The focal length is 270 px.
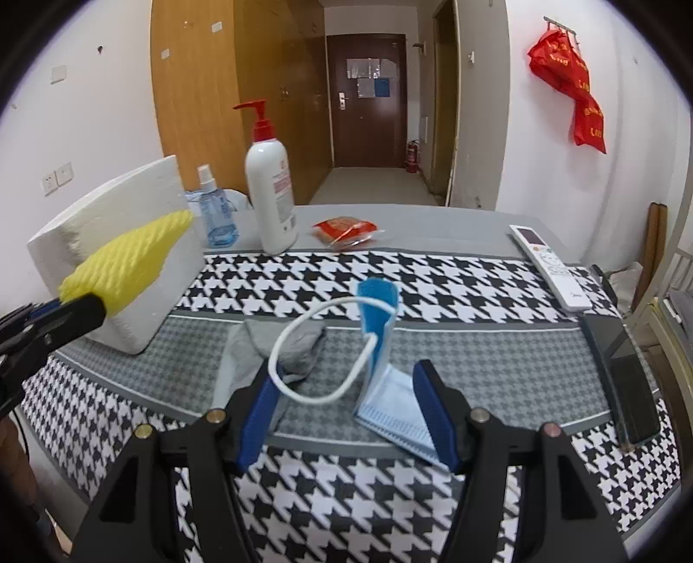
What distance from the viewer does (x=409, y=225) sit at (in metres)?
0.383

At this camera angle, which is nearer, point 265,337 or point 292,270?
point 265,337

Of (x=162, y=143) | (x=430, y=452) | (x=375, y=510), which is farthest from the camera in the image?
(x=162, y=143)

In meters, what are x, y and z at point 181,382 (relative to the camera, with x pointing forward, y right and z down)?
(0.193, -0.146, 0.078)

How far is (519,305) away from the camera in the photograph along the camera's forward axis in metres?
0.244

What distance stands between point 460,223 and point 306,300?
28.2 centimetres

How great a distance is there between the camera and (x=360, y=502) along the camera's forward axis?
125mm

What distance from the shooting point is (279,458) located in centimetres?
14.9

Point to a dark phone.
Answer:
(624, 377)

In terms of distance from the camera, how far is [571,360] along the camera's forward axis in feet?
0.597

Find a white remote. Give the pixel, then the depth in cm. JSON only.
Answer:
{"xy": [550, 266], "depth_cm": 26.2}

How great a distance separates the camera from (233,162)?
1.217 m

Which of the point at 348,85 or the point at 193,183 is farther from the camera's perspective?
the point at 348,85

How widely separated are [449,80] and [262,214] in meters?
2.612

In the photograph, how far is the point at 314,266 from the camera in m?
0.314

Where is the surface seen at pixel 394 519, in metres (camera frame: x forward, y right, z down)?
(0.115, 0.029, 0.134)

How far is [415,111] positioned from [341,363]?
377.2 centimetres

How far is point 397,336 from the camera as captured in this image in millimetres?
225

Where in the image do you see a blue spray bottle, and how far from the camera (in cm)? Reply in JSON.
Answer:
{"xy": [215, 212], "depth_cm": 34.0}

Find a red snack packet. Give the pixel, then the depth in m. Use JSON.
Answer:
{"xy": [344, 232], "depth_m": 0.326}

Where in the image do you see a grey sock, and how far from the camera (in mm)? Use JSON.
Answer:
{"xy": [299, 347], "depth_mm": 184}

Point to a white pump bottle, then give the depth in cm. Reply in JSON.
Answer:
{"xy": [271, 195], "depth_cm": 28.8}

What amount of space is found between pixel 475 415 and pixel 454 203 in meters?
2.026
